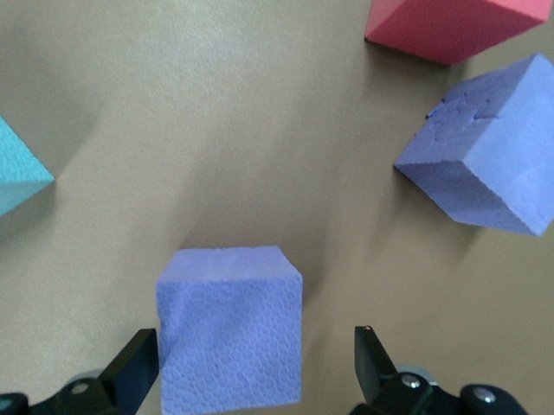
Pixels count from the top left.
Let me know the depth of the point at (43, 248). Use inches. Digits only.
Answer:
6.9
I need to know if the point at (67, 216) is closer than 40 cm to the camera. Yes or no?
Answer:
yes
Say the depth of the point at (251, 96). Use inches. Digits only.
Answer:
7.2
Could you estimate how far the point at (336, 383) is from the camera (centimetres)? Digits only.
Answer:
21.4
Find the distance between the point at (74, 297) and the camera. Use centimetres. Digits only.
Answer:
18.1
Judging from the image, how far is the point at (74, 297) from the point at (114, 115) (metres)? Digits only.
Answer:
0.101
